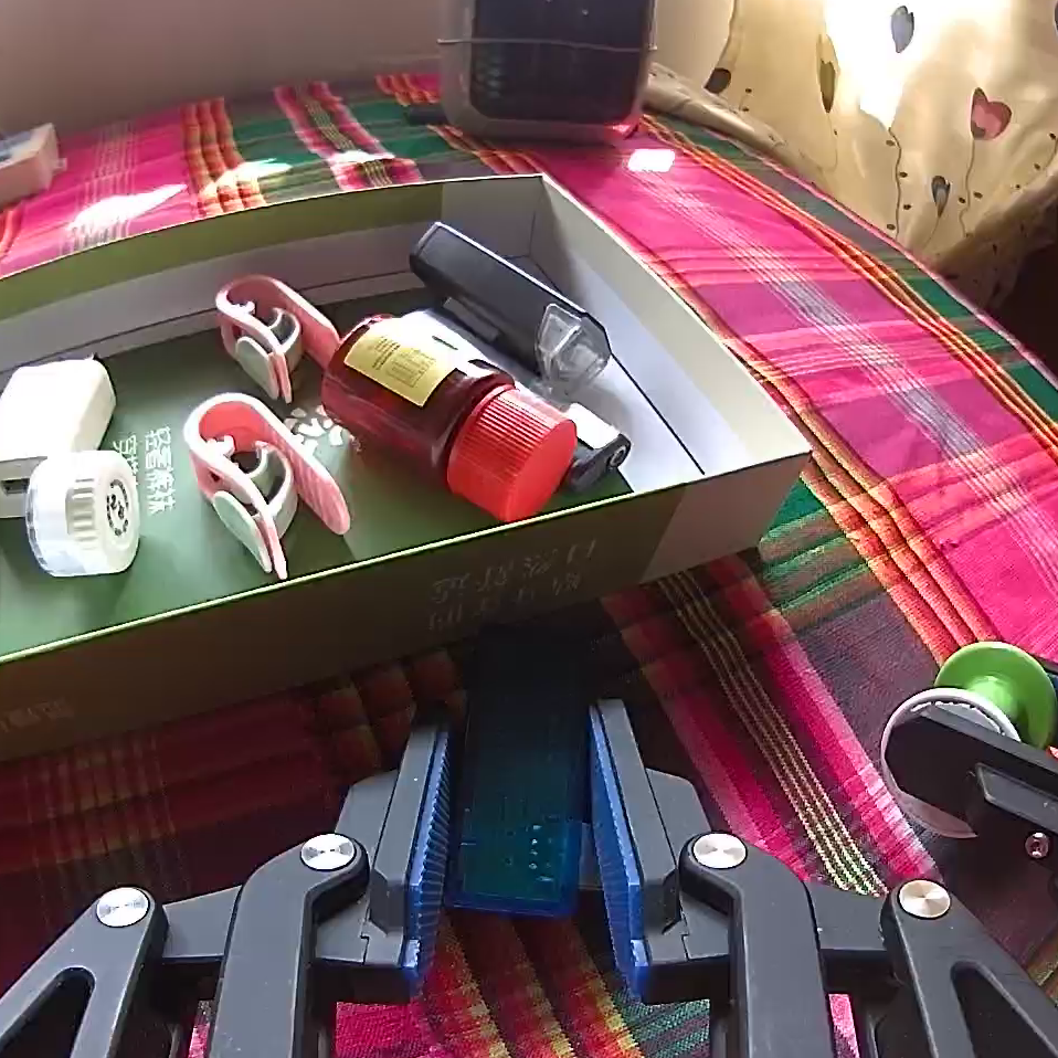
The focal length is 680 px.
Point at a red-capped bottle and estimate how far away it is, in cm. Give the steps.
Location: (420, 395)
Edges: (341, 343), (553, 493)
Apparent size = sqrt((553 - 341)**2 + (493 - 343)**2) = 260 px
Physical size ~ 6.0 cm
Distance = focal length * physical size / apparent size = 680 * 6.0 / 260 = 15.7 cm
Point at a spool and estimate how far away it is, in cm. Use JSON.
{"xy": [979, 675], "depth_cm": 12.5}
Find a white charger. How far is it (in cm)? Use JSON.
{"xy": [59, 405], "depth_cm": 14.3}
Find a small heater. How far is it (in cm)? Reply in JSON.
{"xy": [549, 7], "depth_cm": 27.1}
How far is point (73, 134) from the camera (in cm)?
36.0
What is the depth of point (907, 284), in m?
0.288
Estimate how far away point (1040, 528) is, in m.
0.186
